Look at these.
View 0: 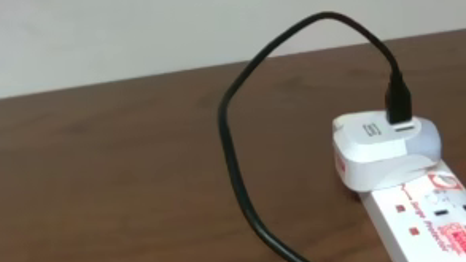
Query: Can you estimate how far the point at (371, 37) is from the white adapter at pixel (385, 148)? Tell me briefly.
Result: Roughly 272 mm.
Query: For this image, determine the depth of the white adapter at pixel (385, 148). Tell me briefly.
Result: That's 333 mm.
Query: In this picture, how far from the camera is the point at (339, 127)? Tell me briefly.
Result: Somewhere near 364 mm.
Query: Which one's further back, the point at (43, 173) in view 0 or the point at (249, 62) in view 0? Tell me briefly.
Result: The point at (249, 62) in view 0 is further.
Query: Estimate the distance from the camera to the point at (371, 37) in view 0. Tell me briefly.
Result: Estimated at 573 mm.
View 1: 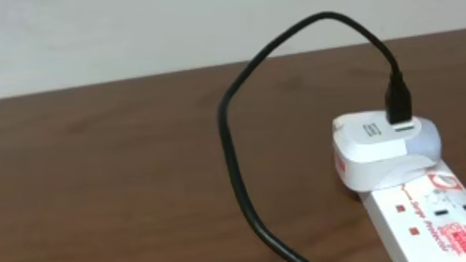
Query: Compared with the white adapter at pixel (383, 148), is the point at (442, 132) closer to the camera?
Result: No.
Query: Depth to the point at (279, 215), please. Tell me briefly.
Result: Close to 369 mm.
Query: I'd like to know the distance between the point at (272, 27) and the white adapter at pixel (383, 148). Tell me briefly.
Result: Somewhere around 310 mm.
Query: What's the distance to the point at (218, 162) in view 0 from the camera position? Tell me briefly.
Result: Roughly 440 mm from the viewpoint.
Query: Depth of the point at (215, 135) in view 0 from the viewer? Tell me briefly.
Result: About 478 mm from the camera.
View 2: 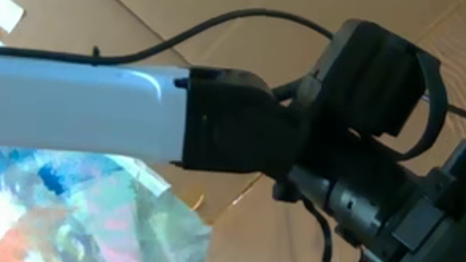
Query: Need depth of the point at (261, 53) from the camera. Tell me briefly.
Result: 831 mm, roughly.
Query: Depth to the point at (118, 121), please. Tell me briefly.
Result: Approximately 303 mm.
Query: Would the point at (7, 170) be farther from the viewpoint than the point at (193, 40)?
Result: Yes.
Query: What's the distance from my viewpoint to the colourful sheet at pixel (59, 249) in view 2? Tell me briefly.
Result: The depth is 1074 mm.
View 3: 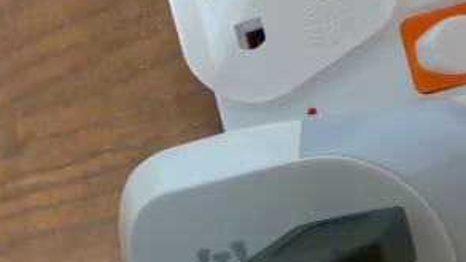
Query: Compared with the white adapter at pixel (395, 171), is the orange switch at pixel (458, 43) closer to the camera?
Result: No.
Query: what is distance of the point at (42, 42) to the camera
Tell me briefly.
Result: Roughly 164 mm.
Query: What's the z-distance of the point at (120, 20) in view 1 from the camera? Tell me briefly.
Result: Around 587 mm.
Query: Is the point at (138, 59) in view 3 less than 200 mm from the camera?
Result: Yes.
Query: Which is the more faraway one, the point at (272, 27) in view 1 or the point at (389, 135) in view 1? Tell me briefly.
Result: It's the point at (272, 27) in view 1.
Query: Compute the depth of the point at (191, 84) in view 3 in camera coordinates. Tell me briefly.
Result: It's about 146 mm away.
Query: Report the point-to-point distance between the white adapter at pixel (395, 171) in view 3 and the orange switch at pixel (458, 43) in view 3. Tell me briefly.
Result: roughly 41 mm
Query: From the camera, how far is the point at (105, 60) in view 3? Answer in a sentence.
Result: The camera is 156 mm from the point at (105, 60) in view 3.
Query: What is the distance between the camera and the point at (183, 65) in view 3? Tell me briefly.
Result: About 147 mm.
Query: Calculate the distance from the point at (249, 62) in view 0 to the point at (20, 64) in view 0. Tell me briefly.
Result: Looks like 262 mm.
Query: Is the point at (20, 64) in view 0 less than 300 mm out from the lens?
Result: No.
